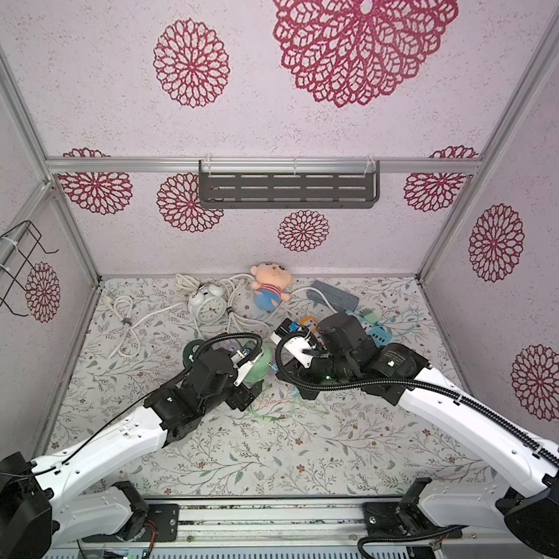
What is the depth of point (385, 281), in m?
1.236
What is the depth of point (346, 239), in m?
1.174
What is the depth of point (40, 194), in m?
0.924
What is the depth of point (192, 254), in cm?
120.8
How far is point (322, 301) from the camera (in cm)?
114.5
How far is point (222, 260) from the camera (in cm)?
123.7
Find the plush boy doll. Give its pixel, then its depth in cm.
(269, 281), 112.4 cm
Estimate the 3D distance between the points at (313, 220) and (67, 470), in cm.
95.0
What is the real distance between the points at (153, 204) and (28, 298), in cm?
43.6
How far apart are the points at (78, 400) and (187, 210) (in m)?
0.636
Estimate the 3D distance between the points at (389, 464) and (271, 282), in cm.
60.2
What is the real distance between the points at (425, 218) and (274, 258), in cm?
50.1
